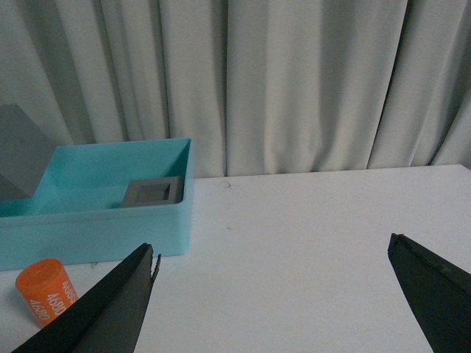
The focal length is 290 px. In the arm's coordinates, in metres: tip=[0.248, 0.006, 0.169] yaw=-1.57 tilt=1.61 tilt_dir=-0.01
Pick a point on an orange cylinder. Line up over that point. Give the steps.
Orange cylinder: pixel (43, 283)
Going straight down, the gripper lands: below the image
Error right in the image ≈ -0.228 m
Error up in the image ≈ 0.154 m
Image right, in the arm's axes = (cos(yaw), sin(yaw)) = (cos(-1.57), sin(-1.57)) = (0.001, -1.000)
Image up, in the arm's axes = (-sin(yaw), cos(yaw)) = (1.000, 0.001)
Move = error right × image right + error up × image up = -0.228 × (0.001, -1.000) + 0.154 × (1.000, 0.001) = (0.154, 0.228) m
Target = tip + move = (0.248, 0.006) + (0.154, 0.228) = (0.402, 0.234) m
Distance to move = √(0.154² + 0.228²) = 0.275 m
Lined up already (within 0.02 m)? 0.275 ≥ 0.02, so no
